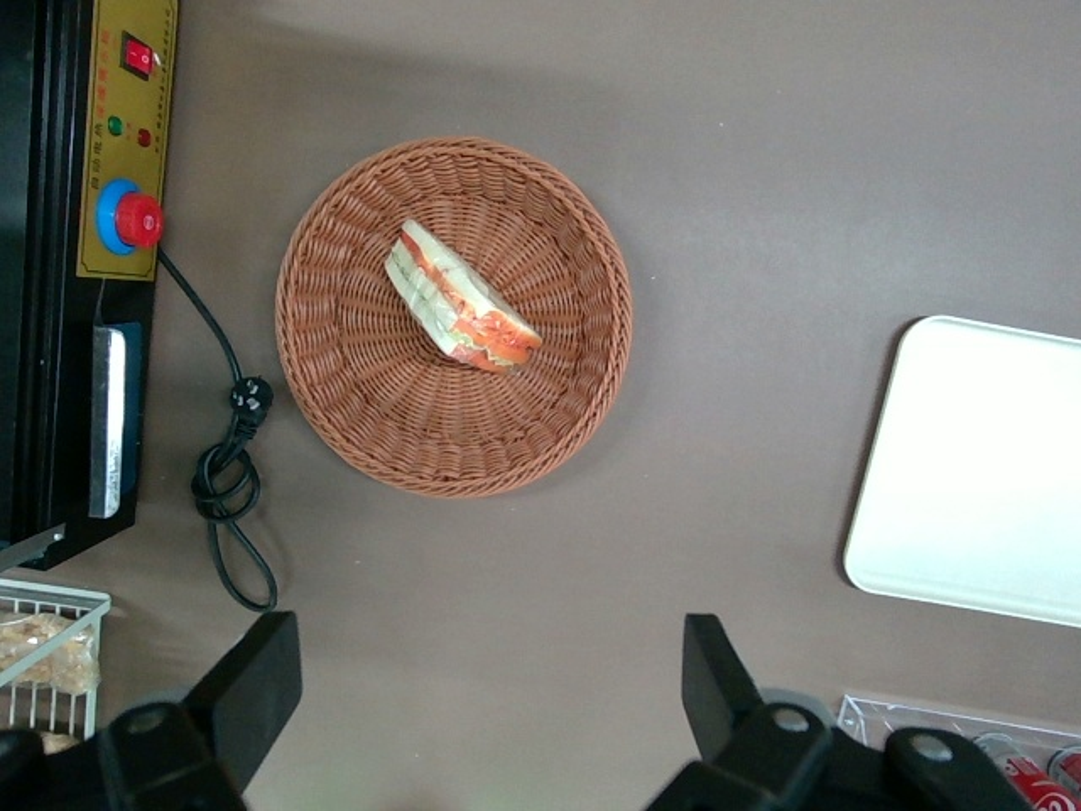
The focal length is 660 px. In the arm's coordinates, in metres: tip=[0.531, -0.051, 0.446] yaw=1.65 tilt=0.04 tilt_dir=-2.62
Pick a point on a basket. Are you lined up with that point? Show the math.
Basket: at (433, 426)
Where the gripper would land: (537, 410)
Offset right in the picture ~ -0.093 m
Offset up in the picture ~ -0.014 m
Picture right, in the arm's axes = (cos(yaw), sin(yaw)) = (cos(1.65), sin(1.65)) = (-0.079, 0.997)
Picture up, in the arm's axes = (-sin(yaw), cos(yaw)) = (-0.997, -0.079)
Move = offset right * picture right + offset up * picture up = -0.093 * (-0.079, 0.997) + (-0.014) * (-0.997, -0.079) = (0.021, -0.092) m
Goal = tip + move = (0.531, -0.051) + (0.021, -0.092) = (0.552, -0.143) m
Length of the move = sqrt(0.021**2 + (-0.092)**2) = 0.094 m
Lined up (within 0.02 m)? 0.094 >= 0.02, so no
